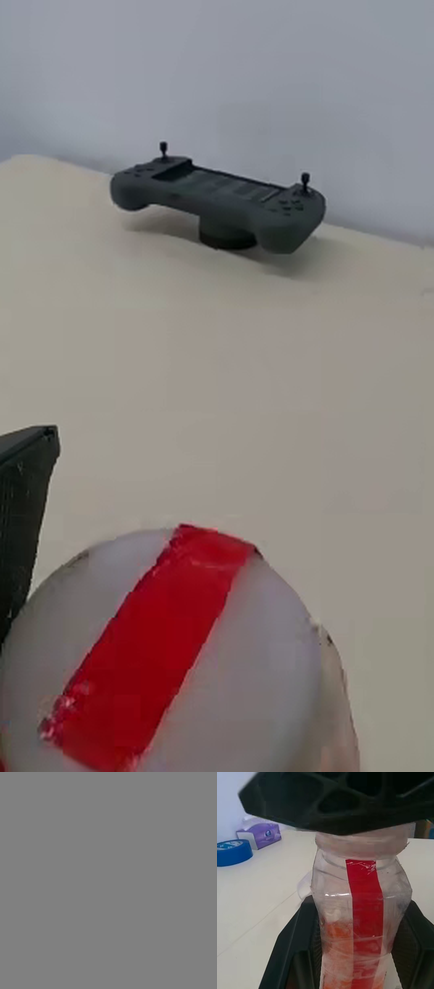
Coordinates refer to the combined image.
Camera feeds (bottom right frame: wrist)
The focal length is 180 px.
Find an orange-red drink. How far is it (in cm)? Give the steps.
Position in the image: (338, 939)
Endpoints: (316, 909), (408, 906)
Size in the image = sqrt((408 - 316)**2 + (909 - 906)**2) = 92 px
Actual size ~ 3.3 cm
Distance from the camera = focal length * actual size / size in the image = 180 * 3.3 / 92 = 6.5 cm
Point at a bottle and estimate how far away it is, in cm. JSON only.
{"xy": [360, 921], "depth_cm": 6.2}
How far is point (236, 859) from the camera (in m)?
0.513
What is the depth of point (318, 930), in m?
0.068
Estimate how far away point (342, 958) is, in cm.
7.2
